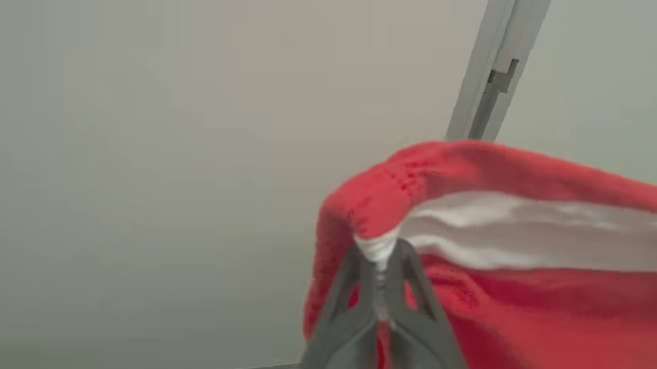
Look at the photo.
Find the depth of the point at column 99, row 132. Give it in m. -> Estimated at 0.375 metres.
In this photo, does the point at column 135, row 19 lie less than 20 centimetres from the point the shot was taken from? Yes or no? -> no
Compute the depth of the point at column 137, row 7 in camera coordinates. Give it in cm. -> The point at column 137, row 7 sits about 33.5 centimetres away.
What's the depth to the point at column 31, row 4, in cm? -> Maybe 32.3 centimetres.
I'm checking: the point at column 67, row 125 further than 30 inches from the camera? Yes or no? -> no
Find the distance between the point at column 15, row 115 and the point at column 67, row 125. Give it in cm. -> Around 3.3 centimetres.
